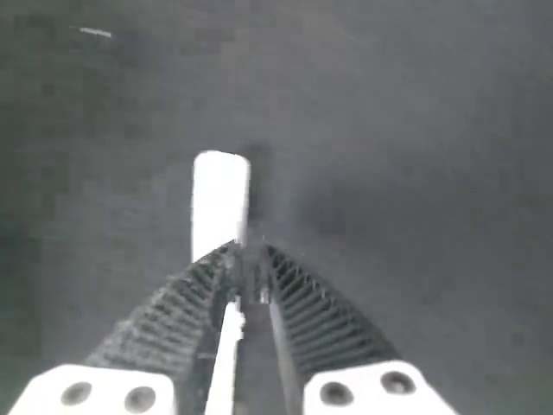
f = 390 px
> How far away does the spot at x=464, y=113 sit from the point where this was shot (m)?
0.142 m
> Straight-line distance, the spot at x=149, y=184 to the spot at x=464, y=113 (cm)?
12.0 cm
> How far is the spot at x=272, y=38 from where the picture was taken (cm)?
13.7 cm
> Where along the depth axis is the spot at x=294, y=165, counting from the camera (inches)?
5.9 in
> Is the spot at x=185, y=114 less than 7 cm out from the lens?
no
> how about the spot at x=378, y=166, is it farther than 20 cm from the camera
no
